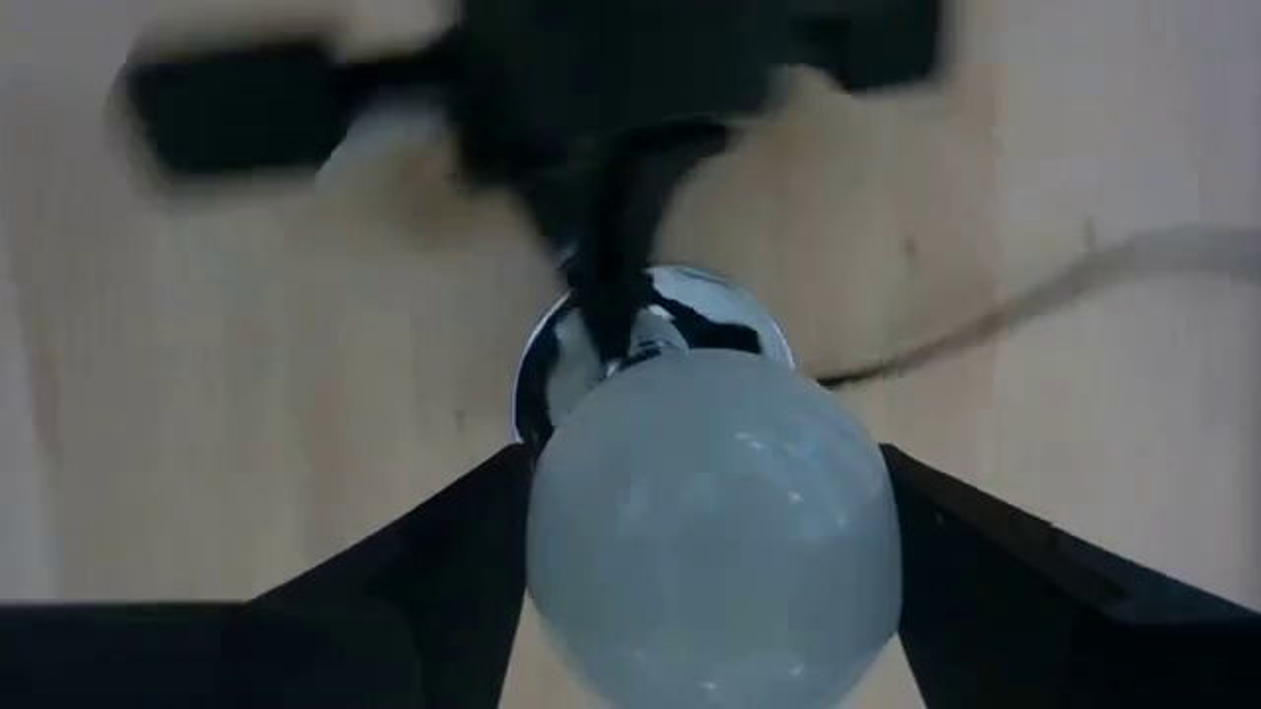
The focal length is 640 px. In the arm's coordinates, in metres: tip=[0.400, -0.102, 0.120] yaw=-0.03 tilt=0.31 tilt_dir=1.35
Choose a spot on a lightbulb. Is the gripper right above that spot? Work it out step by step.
Lightbulb: pixel (714, 528)
Spot straight below the gripper: (697, 467)
Gap right in the image ≈ -0.002 m
Gap up in the image ≈ -0.003 m
Image right, in the arm's axes = (cos(yaw), sin(yaw)) = (cos(-0.03), sin(-0.03)) = (1.000, -0.030)
Image up, in the arm's axes = (-sin(yaw), cos(yaw)) = (0.030, 1.000)
Move = gap right * image right + gap up * image up = -0.002 * (1.000, -0.030) + (-0.003) * (0.030, 1.000) = (-0.002, -0.003) m
Target = tip + move = (0.400, -0.102) + (-0.002, -0.003) = (0.398, -0.105) m
Distance to move = sqrt((-0.002)^2 + (-0.003)^2) = 0.004 m
Lined up (within 0.02 m)? 0.004 < 0.02, so yes
